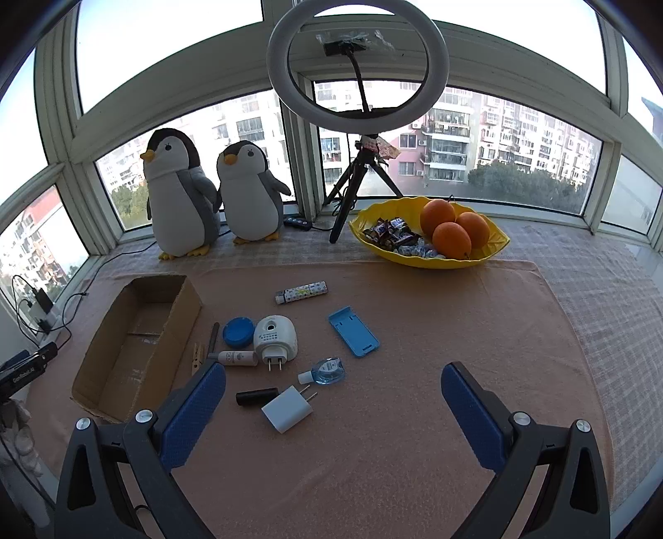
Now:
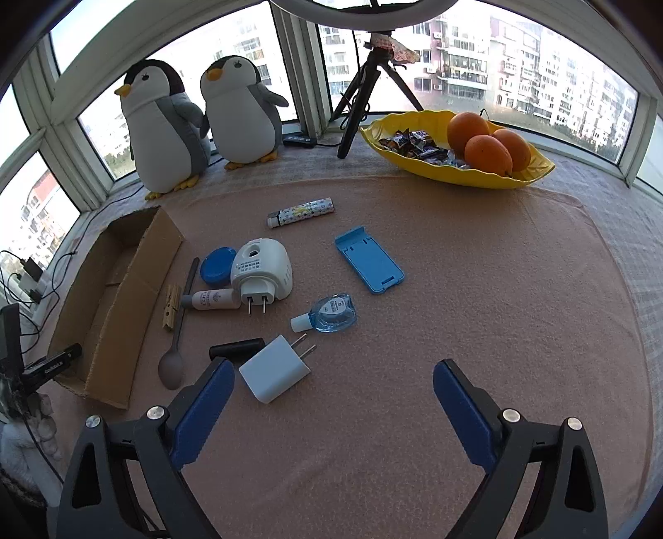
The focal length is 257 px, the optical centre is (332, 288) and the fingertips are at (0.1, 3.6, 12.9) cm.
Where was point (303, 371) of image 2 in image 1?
[308, 410]
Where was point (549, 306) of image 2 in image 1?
[494, 359]
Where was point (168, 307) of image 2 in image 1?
[196, 361]
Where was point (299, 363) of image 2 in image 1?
[305, 405]
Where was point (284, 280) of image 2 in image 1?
[293, 347]
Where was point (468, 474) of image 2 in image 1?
[430, 480]
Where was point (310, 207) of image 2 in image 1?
[308, 289]
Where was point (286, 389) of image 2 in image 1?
[296, 423]
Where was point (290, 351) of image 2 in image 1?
[299, 396]
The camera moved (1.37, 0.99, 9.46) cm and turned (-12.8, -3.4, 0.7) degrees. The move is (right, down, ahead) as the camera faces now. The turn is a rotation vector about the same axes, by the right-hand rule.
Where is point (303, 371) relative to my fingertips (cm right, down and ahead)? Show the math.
In image 1: (308, 410)
Lens distortion: too large to triangulate
Depth ≈ 18.6 cm
Right of the camera ≈ -2.3 cm
Down from the camera ≈ 6.3 cm
From the fingertips = (right, down, depth) - fingertips = (-2.3, 6.3, 18.6) - (0.1, 3.6, 12.9) = (-2.4, 2.7, 5.7) cm
Between the fingers? no
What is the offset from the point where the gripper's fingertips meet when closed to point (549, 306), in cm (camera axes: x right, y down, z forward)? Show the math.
In image 1: (494, 359)
Lens distortion: too large to triangulate
Depth ≈ 19.3 cm
Right of the camera ≈ 22.3 cm
Down from the camera ≈ 1.9 cm
From the fingertips = (right, down, depth) - fingertips = (22.3, 1.9, 19.3) - (0.1, 3.6, 12.9) = (22.2, -1.7, 6.4) cm
Between the fingers? no
